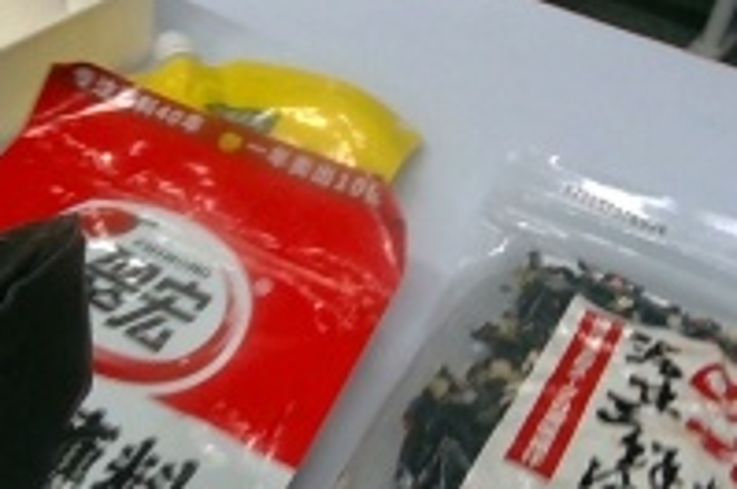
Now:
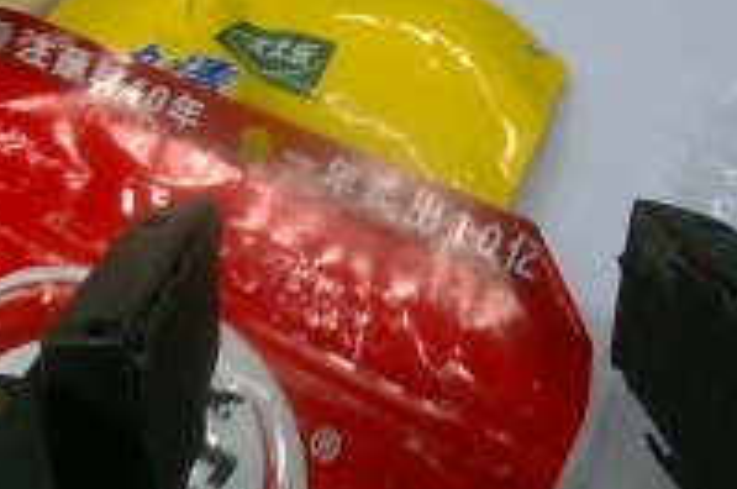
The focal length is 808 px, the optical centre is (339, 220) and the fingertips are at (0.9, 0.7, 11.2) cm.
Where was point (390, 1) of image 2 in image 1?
[316, 95]
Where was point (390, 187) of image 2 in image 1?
[306, 162]
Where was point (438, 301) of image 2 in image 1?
[328, 218]
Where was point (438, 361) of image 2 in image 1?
[325, 246]
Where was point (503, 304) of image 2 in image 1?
[363, 220]
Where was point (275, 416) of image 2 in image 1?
[235, 274]
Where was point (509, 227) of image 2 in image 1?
[367, 181]
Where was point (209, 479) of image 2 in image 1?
[195, 307]
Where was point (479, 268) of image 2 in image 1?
[350, 203]
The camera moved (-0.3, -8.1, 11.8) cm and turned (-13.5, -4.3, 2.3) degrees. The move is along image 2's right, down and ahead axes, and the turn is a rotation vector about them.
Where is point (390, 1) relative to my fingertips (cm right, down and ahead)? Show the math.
In image 1: (316, 95)
Lens distortion: small
Without the rotation = (316, 95) rotated by (13.5, 4.3, -2.3) degrees = (368, -112)
Parallax in y = -112 − 1 = -113 px
Pixels from centre = -112 − 220 = -332 px
Depth = (focal length × move down − pixels from centre × move ahead) / parallax = (808 × (-8.1) − (-332) × 11.8) / (-113) = (-6544.8 − (-3917.6)) / (-113) = -2627.2 / (-113) = 23.2 cm
Right of the camera = (x − centre x) × depth / focal length = (390 − 339) × 23.2 / 808 = 1.5 cm
Down from the camera = (y − centre y) × depth / focal length = (1 − 220) × 23.2 / 808 = -6.3 cm
Offset = (right, down, depth) − fingertips = (1.5, -6.3, 23.2) − (0.9, 0.7, 11.2) = (0.6, -7.0, 12.0) cm
Would closing now pinch that exact spot? no
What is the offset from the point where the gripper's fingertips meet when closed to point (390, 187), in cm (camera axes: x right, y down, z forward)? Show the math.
In image 1: (306, 162)
Lens distortion: small
Without the rotation = (306, 162) rotated by (13.5, 4.3, -2.3) degrees = (360, -36)
Parallax in y = -36 − 187 = -223 px
Pixels from centre = -36 − 220 = -256 px
Depth = (focal length × move down − pixels from centre × move ahead) / parallax = (808 × (-8.1) − (-256) × 11.8) / (-223) = (-6544.8 − (-3020.8)) / (-223) = -3524 / (-223) = 15.8 cm
Right of the camera = (x − centre x) × depth / focal length = (390 − 339) × 15.8 / 808 = 1.0 cm
Down from the camera = (y − centre y) × depth / focal length = (187 − 220) × 15.8 / 808 = -0.6 cm
Offset = (right, down, depth) − fingertips = (1.0, -0.6, 15.8) − (0.9, 0.7, 11.2) = (0.1, -1.3, 4.6) cm
Would closing now pinch that exact spot? no
